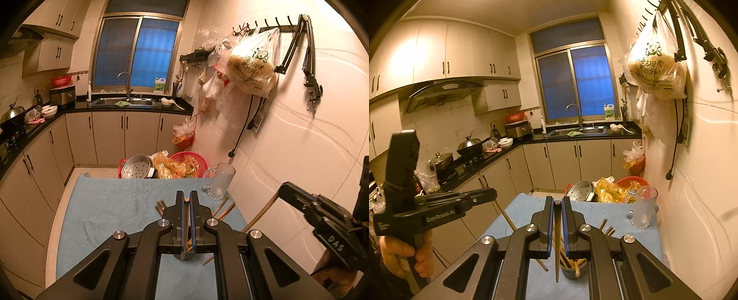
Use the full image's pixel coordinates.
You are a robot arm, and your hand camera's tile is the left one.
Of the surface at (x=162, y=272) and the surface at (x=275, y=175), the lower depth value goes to the surface at (x=162, y=272).
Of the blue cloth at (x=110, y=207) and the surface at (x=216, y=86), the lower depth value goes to the blue cloth at (x=110, y=207).
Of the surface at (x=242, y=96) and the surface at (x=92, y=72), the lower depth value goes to the surface at (x=242, y=96).
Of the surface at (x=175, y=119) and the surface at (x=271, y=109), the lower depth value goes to the surface at (x=271, y=109).
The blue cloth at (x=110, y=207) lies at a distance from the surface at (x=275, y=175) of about 0.67m.
